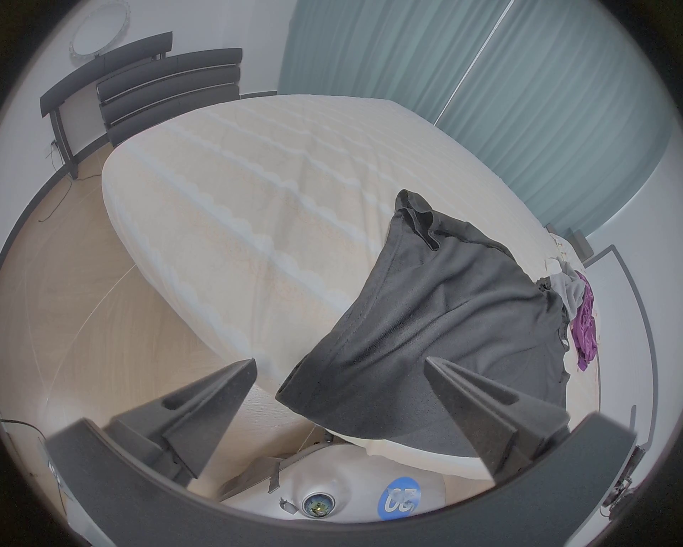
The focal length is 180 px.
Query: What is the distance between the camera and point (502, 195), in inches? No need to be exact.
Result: The distance between the lens and point (502, 195) is 24 in.
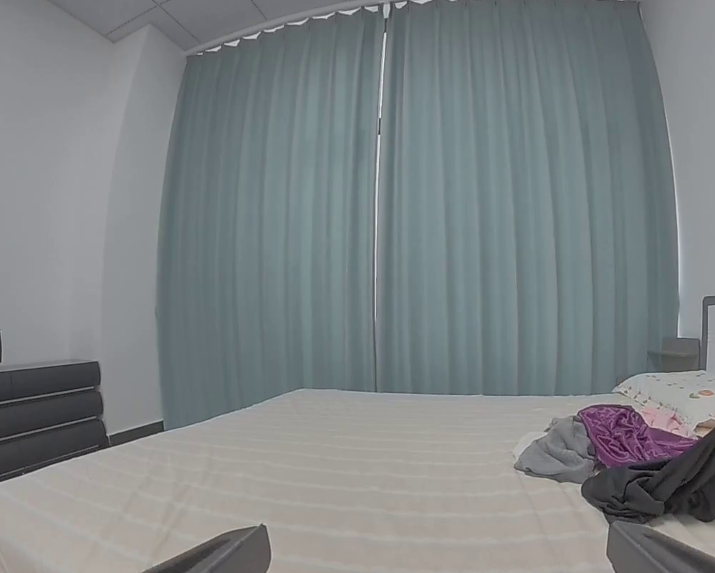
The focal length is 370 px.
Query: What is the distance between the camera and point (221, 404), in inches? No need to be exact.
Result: The distance between the lens and point (221, 404) is 94 in.
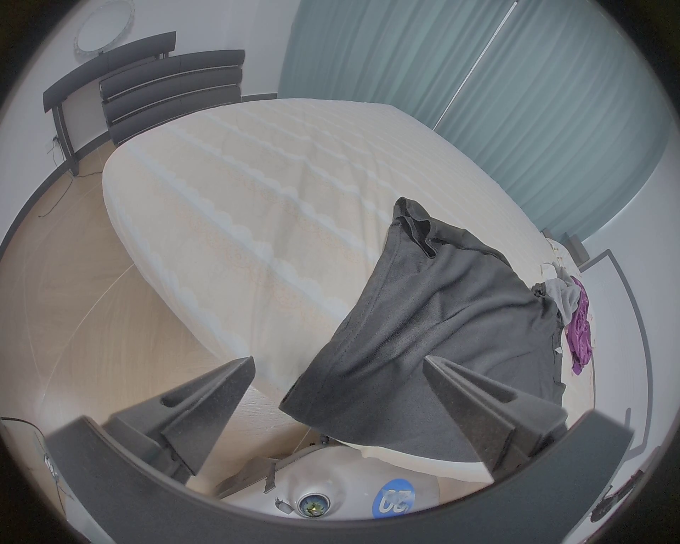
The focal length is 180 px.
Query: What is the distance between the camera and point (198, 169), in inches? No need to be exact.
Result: The distance between the lens and point (198, 169) is 7 in.
